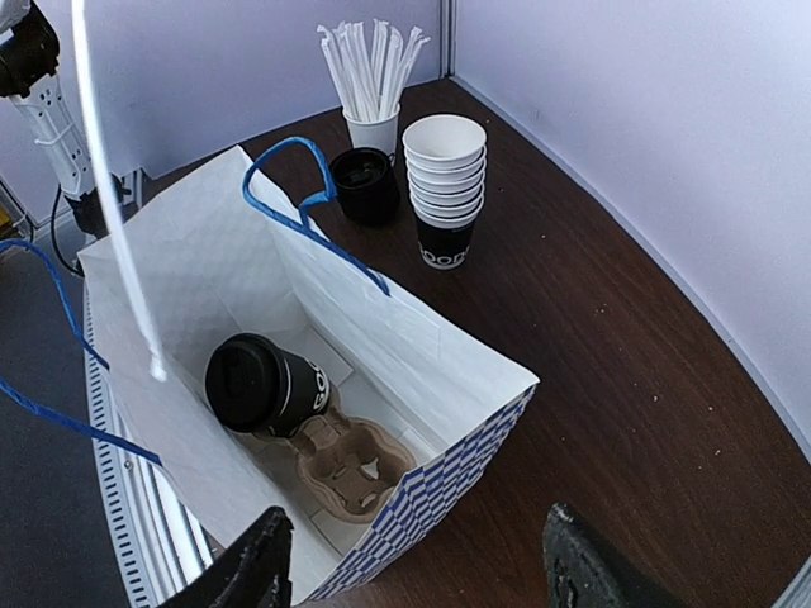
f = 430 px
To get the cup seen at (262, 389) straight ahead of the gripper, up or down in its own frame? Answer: down
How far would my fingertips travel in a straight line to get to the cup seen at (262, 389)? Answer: about 0.275 metres
